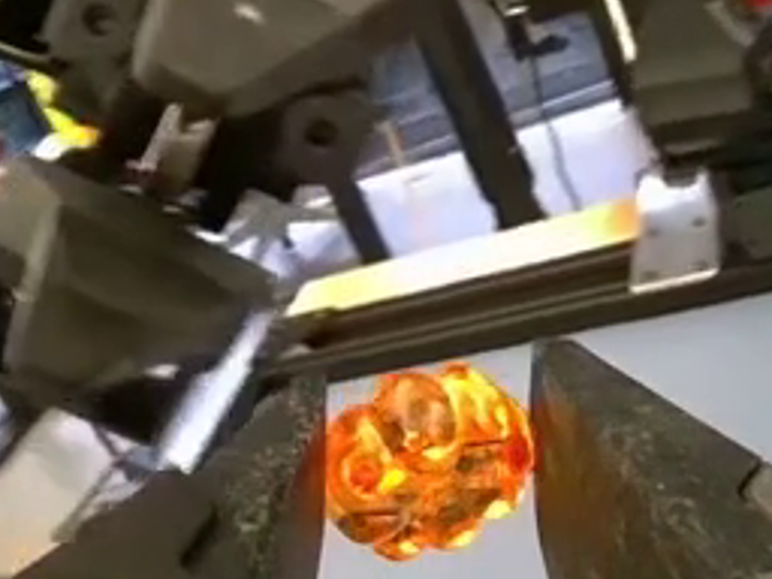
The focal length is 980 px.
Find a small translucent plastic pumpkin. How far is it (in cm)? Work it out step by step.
Location: (423, 465)
Edges: (408, 371), (444, 548)
Apparent span = sqrt((444 - 408)^2 + (548 - 371)^2) = 181 px
Actual span ≈ 2.0 cm
Distance from the camera = focal length * actual span / apparent span = 980 * 2.0 / 181 = 10.8 cm
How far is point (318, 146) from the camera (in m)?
0.217
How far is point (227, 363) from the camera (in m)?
0.198
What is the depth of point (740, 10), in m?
0.517
